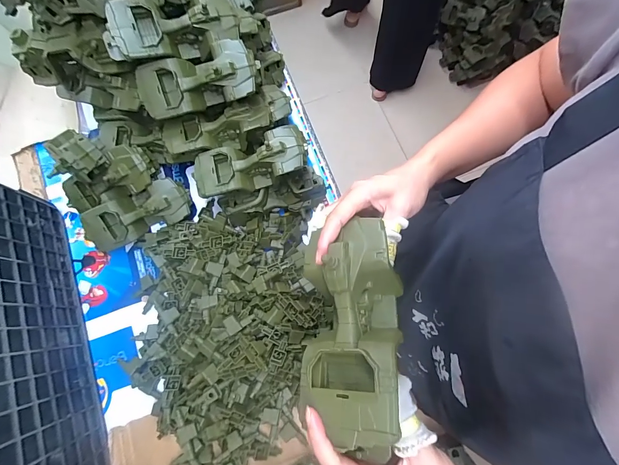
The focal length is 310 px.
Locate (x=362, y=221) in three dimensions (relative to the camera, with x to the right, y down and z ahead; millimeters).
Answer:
(46, -10, 267)

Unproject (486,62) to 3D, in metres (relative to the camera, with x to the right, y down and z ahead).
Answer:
(0.738, -0.709, 1.285)

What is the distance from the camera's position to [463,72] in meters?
1.309

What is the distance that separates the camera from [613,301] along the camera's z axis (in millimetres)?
151

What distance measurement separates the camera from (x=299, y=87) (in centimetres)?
149.0

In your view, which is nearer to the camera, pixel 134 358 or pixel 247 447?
pixel 247 447

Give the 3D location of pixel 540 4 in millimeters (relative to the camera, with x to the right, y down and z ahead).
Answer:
(893, -883, 1194)

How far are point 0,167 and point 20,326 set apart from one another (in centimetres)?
40.1

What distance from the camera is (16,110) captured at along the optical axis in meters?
0.648

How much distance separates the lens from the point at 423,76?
1449 mm

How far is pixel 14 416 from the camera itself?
36.5cm

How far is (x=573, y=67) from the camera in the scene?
219mm

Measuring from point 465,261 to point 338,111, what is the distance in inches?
57.45

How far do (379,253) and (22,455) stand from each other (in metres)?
0.471

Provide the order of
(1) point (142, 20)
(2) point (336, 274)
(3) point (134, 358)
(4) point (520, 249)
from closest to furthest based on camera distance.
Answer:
(4) point (520, 249), (2) point (336, 274), (1) point (142, 20), (3) point (134, 358)

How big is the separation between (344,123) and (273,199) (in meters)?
1.154

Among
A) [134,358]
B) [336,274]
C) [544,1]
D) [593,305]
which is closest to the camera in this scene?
[593,305]

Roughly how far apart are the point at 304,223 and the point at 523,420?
0.426 m

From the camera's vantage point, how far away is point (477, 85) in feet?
4.681

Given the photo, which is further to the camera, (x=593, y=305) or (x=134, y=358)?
(x=134, y=358)

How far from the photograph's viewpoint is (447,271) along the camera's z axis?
0.828 ft

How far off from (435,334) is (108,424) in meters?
0.534

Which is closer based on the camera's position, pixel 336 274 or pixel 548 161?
pixel 548 161
